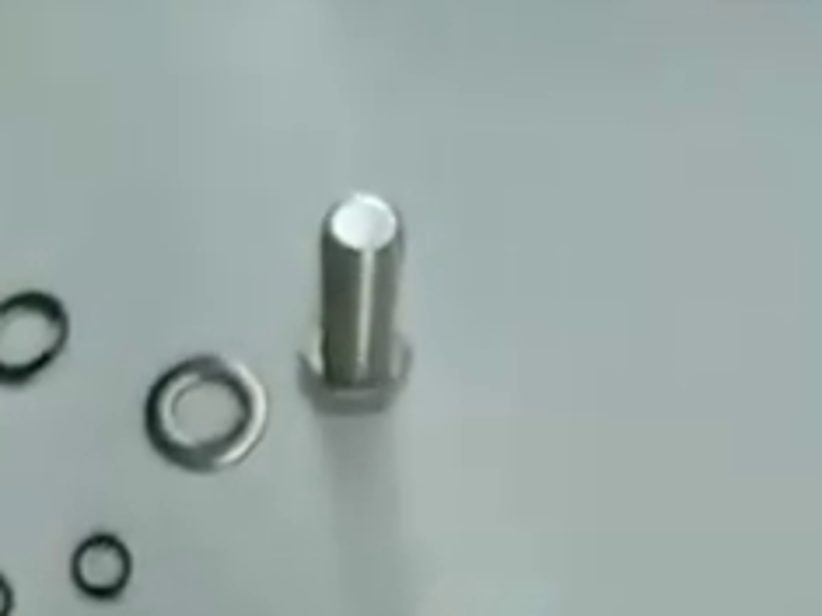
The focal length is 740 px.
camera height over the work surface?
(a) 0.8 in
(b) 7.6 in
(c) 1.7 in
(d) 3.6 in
b
